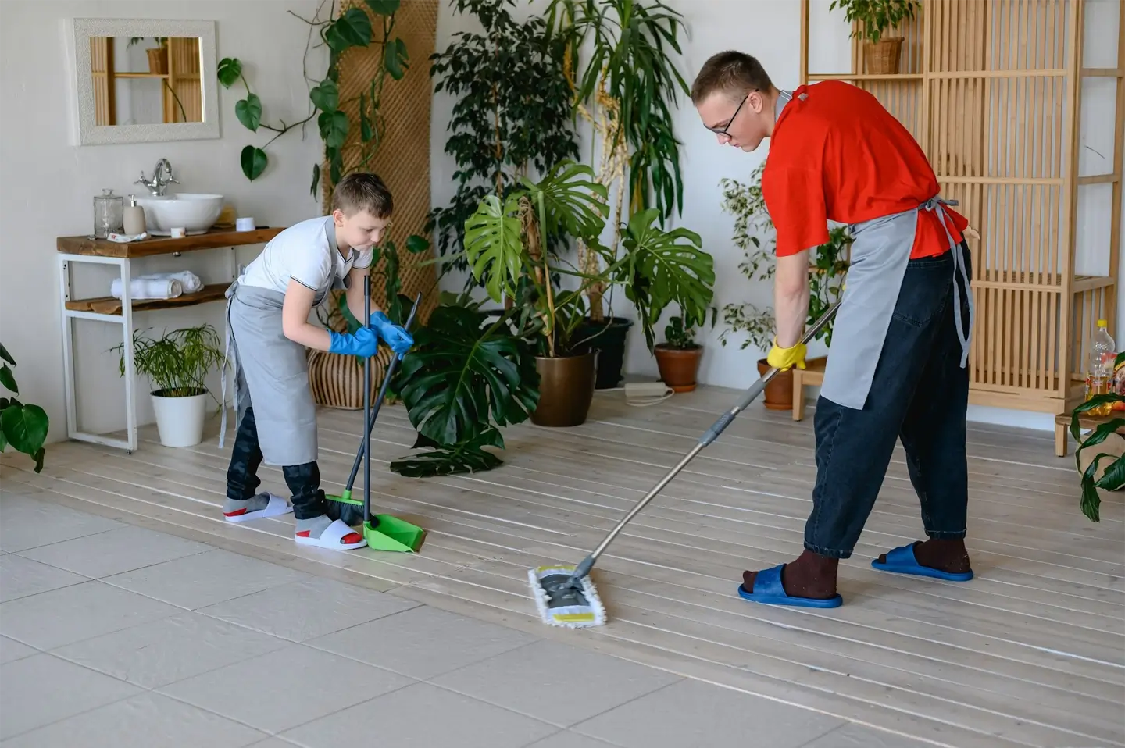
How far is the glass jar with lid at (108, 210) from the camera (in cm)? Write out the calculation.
Edges: (107, 188), (106, 238)
True span ≈ 20.1 cm
Span in pixels = √((107 - 106)² + (238 - 188)²) = 50 px
Focal length ≈ 1280 px
Depth = focal length × true span / span in pixels = 1280 × 20.1 / 50 = 514.6 cm
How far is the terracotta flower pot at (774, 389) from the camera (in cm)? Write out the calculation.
Edges: (766, 359), (767, 409)
True span ≈ 22.8 cm
Span in pixels = √((767 - 766)² + (409 - 359)²) = 50 px
Depth = focal length × true span / span in pixels = 1280 × 22.8 / 50 = 583.7 cm
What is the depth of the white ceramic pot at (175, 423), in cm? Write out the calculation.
Edges: (150, 396), (206, 396)
True span ≈ 22.9 cm
Span in pixels = 206 - 150 = 56 px
Depth = focal length × true span / span in pixels = 1280 × 22.9 / 56 = 523.4 cm
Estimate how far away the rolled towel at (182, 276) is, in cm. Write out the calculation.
Edges: (141, 276), (203, 287)
True span ≈ 26.0 cm
Span in pixels = √((203 - 141)² + (287 - 276)²) = 63 px
Depth = focal length × true span / span in pixels = 1280 × 26.0 / 63 = 528.3 cm
